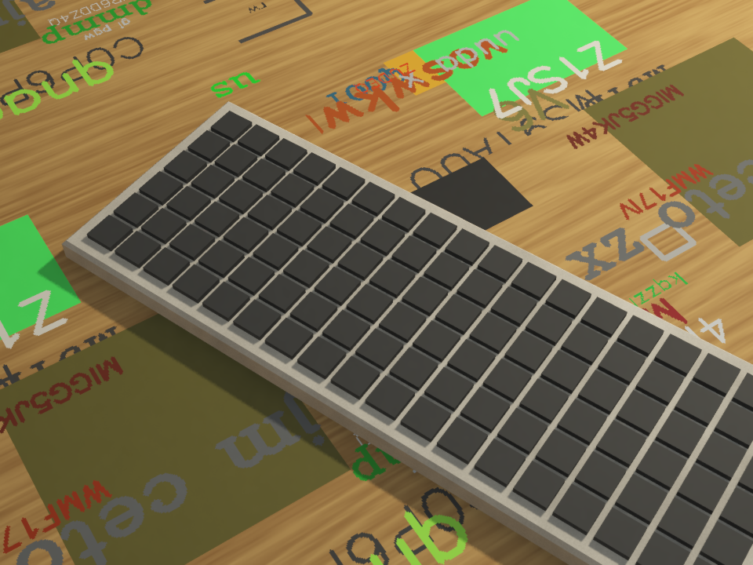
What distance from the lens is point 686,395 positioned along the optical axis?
0.482 m

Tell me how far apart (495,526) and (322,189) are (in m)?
0.201

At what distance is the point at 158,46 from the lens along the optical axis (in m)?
0.661

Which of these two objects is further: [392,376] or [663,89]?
[663,89]

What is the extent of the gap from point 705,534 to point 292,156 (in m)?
0.281

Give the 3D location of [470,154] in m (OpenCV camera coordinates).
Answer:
(0.052, -0.071, 0.602)

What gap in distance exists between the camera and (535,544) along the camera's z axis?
456mm

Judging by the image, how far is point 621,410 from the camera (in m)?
0.478

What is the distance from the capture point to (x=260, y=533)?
0.459 meters

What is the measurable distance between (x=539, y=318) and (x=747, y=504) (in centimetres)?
12.3

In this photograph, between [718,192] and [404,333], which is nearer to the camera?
[404,333]

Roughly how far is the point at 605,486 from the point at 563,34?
321 mm

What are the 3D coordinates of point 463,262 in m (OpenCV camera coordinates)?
(0.043, -0.010, 0.535)

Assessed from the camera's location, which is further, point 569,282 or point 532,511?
point 569,282

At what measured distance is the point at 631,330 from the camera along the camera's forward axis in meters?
0.505

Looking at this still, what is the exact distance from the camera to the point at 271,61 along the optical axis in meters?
0.652

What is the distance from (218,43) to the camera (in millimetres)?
663

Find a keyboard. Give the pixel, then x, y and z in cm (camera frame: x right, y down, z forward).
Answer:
(441, 345), at (3.0, 2.9, 50.0)
